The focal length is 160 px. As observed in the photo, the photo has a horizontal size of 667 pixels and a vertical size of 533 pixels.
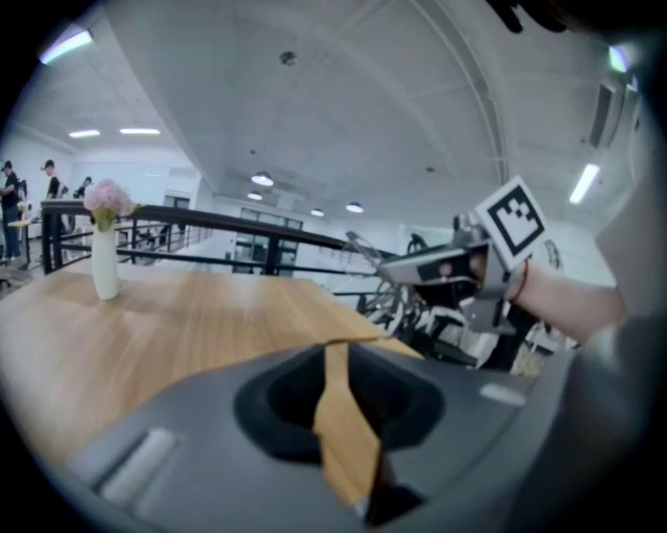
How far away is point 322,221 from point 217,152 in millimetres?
5088

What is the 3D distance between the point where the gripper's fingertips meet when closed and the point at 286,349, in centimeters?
24.8

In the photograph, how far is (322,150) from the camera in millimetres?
3518

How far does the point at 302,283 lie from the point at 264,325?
412mm

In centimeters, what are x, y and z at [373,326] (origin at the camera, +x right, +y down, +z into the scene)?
(12.5, 19.7, 48.6)

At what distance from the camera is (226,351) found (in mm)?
239

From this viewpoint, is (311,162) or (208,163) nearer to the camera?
(208,163)

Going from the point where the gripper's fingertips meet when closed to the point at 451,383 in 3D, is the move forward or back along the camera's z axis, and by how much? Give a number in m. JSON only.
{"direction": "back", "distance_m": 0.069}

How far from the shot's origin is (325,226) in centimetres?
734.1

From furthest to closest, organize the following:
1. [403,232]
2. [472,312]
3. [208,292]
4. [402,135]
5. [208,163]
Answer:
[403,232] > [208,163] > [402,135] > [208,292] > [472,312]

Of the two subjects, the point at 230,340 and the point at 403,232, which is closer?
the point at 230,340

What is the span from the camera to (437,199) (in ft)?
12.954

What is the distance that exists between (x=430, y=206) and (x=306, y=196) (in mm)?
4753

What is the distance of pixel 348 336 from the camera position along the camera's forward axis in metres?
0.398

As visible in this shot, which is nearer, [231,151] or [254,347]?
[254,347]

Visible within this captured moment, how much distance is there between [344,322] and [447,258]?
388mm

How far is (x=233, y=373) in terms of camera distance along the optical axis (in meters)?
0.056

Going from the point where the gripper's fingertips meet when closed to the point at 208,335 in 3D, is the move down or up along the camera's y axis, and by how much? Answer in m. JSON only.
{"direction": "down", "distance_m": 0.091}

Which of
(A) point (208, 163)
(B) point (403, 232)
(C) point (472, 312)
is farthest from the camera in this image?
(B) point (403, 232)

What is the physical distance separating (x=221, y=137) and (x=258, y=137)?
904 mm

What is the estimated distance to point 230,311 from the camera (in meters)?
0.366

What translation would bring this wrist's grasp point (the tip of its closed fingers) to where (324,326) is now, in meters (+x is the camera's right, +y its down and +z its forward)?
(-0.038, 0.116, 0.313)

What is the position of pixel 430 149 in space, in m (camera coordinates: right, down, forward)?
(2.137, -2.623, 2.703)

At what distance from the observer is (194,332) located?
24.7 cm

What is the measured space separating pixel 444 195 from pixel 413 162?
55.39 inches

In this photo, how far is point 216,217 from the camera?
62.4cm

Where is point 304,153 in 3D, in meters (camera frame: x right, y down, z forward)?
(-0.828, -3.071, 3.685)
